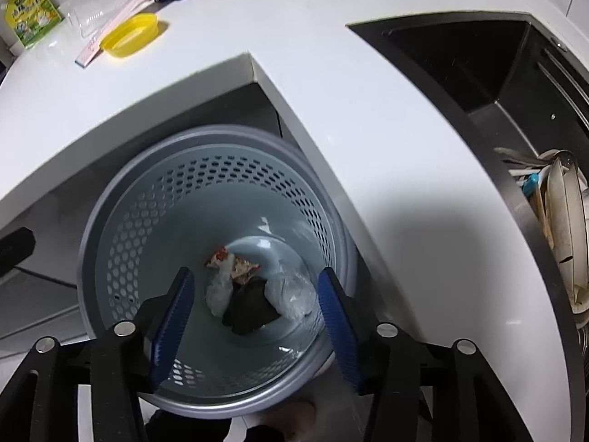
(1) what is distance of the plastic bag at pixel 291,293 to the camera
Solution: About 37.8 cm.
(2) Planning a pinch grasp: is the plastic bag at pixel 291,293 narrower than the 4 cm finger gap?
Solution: No.
